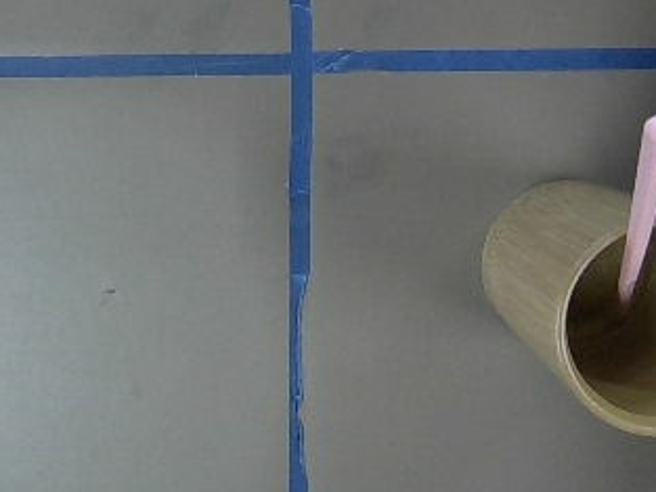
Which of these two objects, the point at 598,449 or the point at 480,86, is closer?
the point at 480,86

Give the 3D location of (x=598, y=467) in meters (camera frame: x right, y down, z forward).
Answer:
(0.137, 0.113, 0.499)

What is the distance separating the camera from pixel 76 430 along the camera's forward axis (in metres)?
0.49

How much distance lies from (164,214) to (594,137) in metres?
0.21

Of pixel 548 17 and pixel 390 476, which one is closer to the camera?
pixel 548 17

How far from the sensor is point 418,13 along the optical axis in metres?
0.46

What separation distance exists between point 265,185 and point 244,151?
1.9cm

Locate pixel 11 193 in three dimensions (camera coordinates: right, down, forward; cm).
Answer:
(-15.4, -2.5, 46.4)

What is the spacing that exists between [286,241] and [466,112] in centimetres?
10.6

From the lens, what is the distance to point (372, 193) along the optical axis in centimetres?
47.0

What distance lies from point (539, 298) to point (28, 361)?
256mm

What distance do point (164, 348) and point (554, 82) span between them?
9.01 inches

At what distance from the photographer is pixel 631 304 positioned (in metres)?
0.46

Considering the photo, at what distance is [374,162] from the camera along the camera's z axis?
1.534ft

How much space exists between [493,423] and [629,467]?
7.3 centimetres

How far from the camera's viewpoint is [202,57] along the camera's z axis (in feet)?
1.50

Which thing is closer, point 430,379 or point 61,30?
point 61,30

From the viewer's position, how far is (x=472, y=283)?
0.48 metres

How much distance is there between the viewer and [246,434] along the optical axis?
49.0cm

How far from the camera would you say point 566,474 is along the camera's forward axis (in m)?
0.50

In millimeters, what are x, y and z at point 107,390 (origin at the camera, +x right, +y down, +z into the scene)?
(-111, 73, 483)
